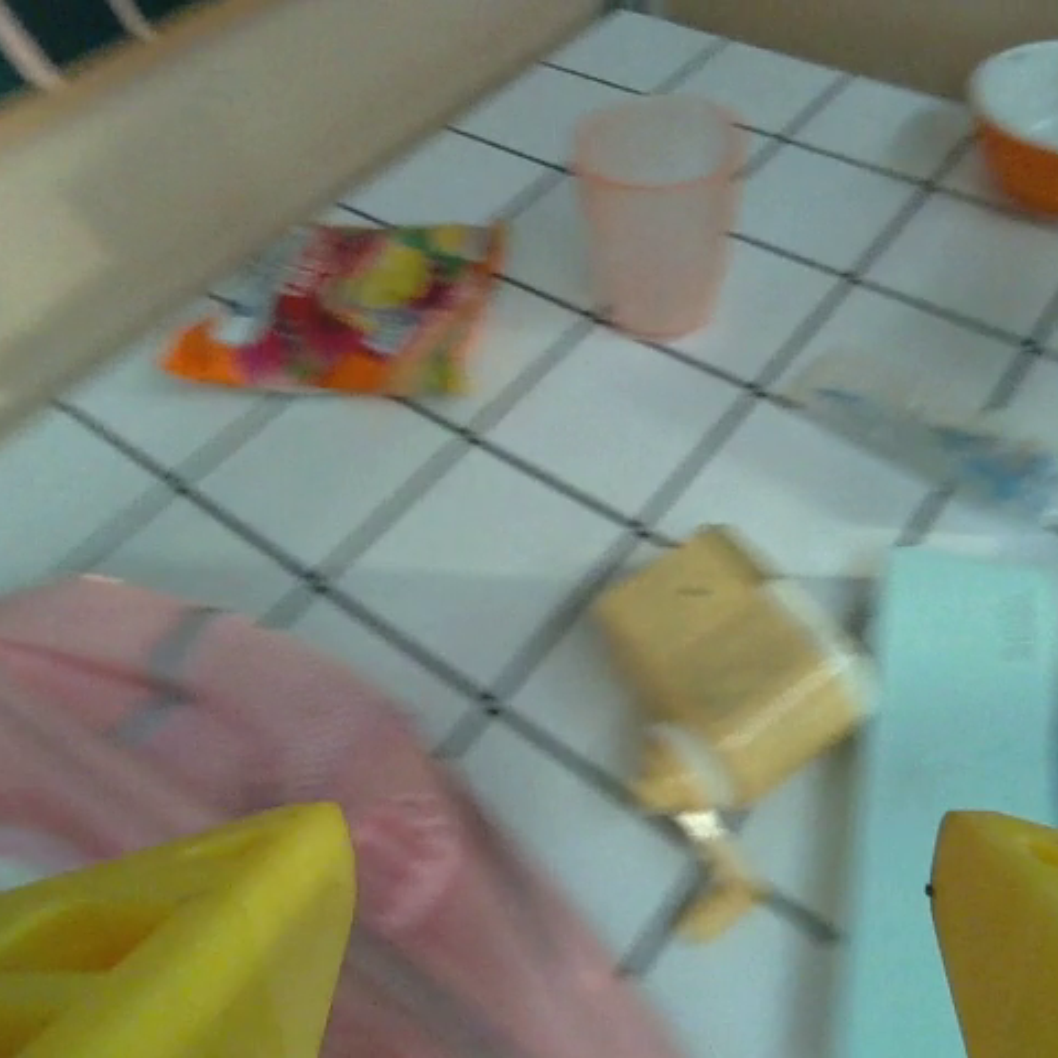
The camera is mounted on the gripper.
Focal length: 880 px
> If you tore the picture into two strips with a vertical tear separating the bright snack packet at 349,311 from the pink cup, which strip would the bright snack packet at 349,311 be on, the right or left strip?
left
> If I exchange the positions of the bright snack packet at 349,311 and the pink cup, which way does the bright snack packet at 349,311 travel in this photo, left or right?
right
